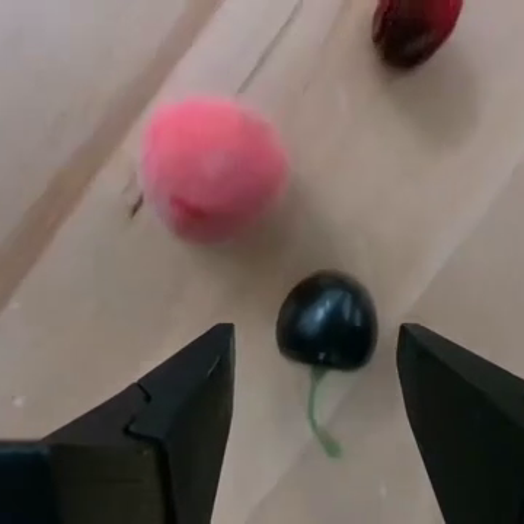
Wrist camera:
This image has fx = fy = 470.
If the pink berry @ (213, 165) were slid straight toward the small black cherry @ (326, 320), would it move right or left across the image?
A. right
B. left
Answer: A
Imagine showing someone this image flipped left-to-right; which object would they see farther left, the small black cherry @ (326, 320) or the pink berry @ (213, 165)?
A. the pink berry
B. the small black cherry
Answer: B
